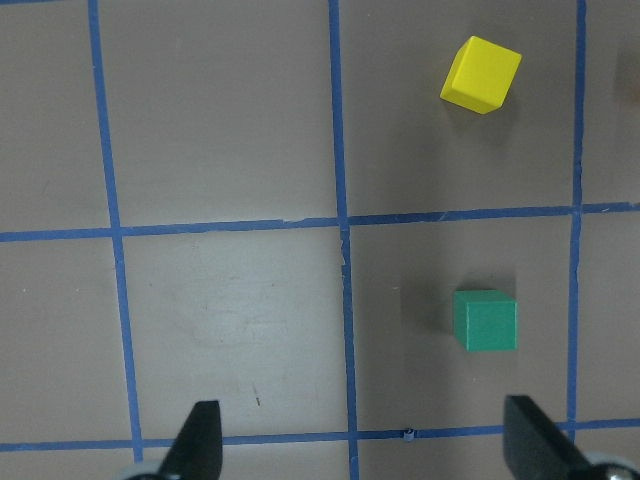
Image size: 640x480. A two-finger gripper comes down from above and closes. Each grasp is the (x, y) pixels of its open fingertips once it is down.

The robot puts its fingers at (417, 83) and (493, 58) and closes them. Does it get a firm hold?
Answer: No

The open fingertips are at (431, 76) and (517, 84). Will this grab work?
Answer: Yes

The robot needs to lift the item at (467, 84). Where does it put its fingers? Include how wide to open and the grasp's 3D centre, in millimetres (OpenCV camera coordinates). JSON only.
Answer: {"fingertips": [[440, 65], [509, 93]], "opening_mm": 71, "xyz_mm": [146, -155, 443]}

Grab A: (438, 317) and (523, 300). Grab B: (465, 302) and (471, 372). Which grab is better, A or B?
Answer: A

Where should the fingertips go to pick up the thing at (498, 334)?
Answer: [[470, 353], [490, 279]]

